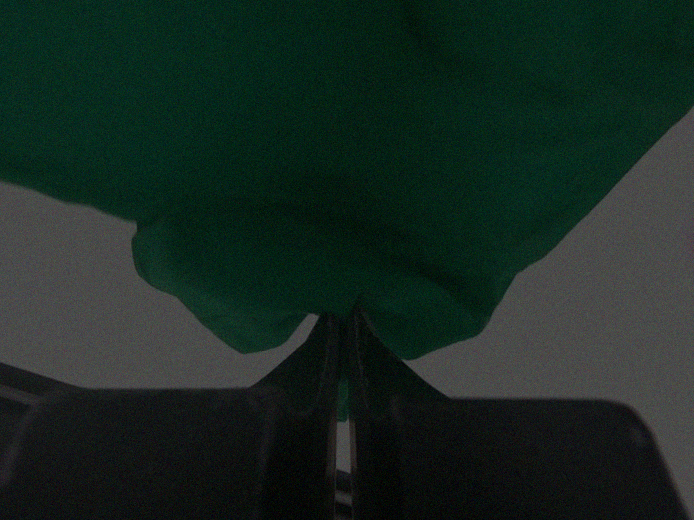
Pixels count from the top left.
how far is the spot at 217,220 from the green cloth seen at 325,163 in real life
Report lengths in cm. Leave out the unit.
6.4
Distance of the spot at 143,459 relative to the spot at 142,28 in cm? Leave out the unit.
21.1
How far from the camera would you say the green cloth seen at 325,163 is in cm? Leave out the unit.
20.9
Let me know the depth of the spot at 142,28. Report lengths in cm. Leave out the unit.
18.5
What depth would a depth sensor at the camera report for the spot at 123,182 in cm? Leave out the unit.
21.7
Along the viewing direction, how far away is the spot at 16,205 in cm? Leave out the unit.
23.1
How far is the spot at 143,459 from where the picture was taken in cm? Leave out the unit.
3.0
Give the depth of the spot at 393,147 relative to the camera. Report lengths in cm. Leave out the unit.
20.5
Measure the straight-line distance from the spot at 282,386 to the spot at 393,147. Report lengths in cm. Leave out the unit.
15.4
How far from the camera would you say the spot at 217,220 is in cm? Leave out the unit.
21.9
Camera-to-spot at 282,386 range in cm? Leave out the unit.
7.9
